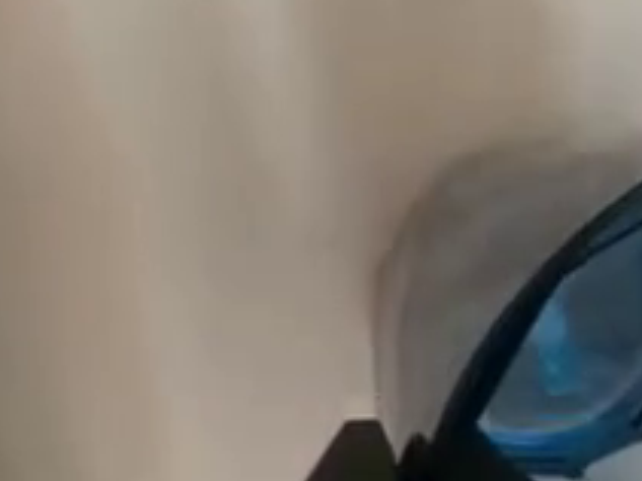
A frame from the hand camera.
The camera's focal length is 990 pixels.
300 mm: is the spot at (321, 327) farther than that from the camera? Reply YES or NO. NO.
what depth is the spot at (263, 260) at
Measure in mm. 210 mm.
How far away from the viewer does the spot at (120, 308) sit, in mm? 213 mm.
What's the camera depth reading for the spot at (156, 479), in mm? 223 mm.
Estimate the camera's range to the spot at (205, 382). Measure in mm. 217 mm.
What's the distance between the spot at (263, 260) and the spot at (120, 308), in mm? 33 mm.
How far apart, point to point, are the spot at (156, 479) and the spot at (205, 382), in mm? 27 mm.
